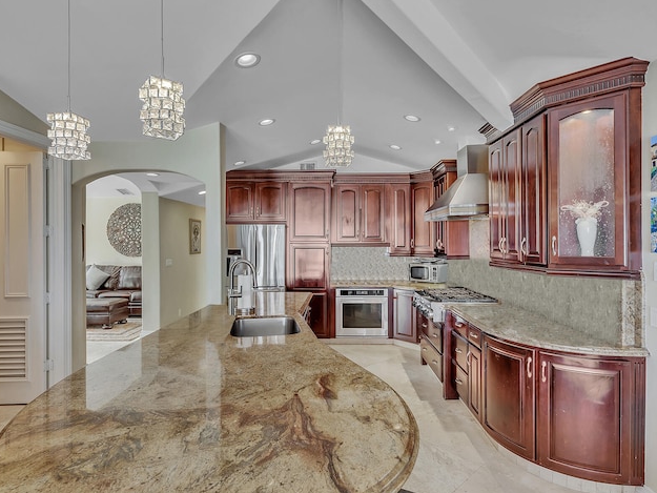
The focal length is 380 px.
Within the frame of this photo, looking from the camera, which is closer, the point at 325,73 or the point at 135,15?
the point at 135,15

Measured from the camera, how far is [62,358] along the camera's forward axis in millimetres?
3494

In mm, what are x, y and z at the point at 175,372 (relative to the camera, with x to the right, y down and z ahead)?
(-578, 476, 1421)

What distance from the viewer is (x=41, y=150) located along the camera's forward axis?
11.2ft

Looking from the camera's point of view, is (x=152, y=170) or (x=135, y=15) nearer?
(x=135, y=15)

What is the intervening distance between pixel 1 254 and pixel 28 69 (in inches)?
70.6

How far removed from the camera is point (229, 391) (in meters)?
1.23

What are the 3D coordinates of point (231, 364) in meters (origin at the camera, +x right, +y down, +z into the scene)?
(-0.39, 0.48, 1.52)

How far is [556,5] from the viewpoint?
1883mm

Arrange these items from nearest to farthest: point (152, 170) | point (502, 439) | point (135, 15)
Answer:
point (135, 15) → point (502, 439) → point (152, 170)

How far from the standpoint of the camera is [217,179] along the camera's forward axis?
12.1ft

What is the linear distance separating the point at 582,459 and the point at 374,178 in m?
4.27

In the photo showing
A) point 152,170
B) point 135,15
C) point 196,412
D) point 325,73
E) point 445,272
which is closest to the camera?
point 196,412

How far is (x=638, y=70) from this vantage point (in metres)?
2.07

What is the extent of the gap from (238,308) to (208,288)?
3.40 ft

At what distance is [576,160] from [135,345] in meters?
2.72

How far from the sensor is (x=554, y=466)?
7.32ft

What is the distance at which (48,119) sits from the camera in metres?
1.91

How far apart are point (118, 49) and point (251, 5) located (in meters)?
0.90

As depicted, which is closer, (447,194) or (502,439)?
(502,439)

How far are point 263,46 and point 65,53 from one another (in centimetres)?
125

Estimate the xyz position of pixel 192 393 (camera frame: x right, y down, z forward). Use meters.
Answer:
(-0.44, 0.47, 1.21)

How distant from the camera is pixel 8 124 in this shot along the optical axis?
2967 mm
